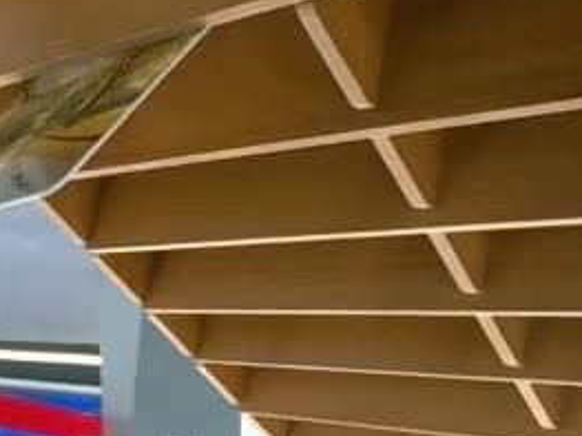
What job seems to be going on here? Unclear; no activity is visible
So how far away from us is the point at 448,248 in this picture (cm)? 19.3
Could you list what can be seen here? Wooden compartments, shiny streaked panel, grey surface, red and blue shapes
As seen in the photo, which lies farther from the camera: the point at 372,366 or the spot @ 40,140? point at 372,366
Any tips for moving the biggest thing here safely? Support it firmly from both sides
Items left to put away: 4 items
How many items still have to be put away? There are 4 items left to put away.
